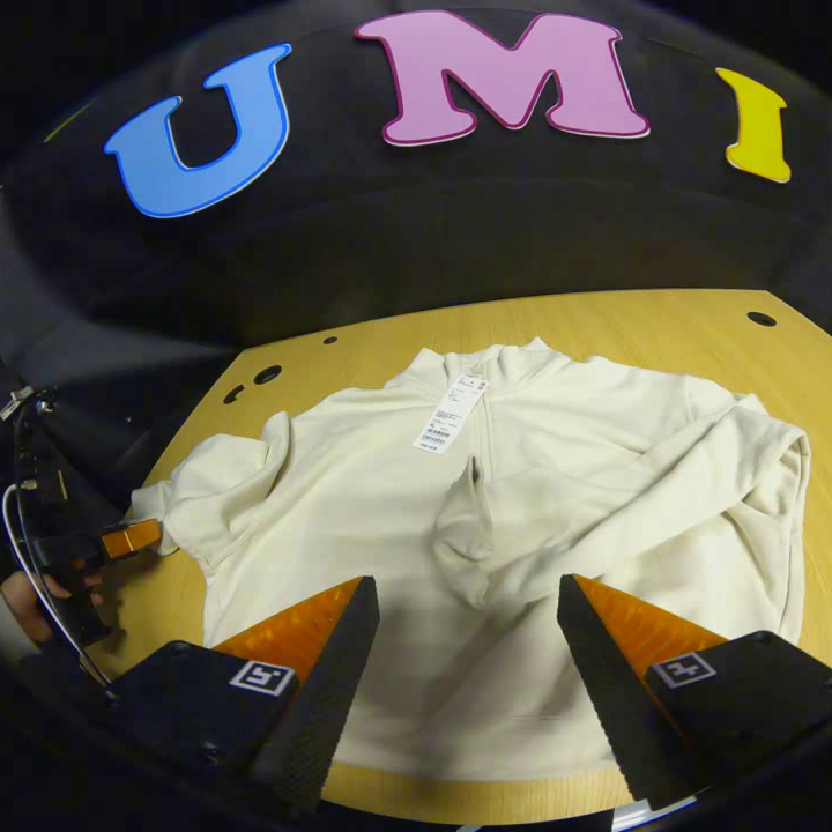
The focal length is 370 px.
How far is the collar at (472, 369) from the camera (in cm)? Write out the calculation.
True span ≈ 21.6 cm
Edges: (396, 377), (569, 361)
Span in the image = √((569 − 396)² + (377 − 361)²) = 174 px
Depth = focal length × true span / span in the image = 370 × 21.6 / 174 = 45.9 cm
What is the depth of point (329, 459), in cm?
37.0
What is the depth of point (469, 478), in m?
0.27
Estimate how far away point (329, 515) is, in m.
0.32
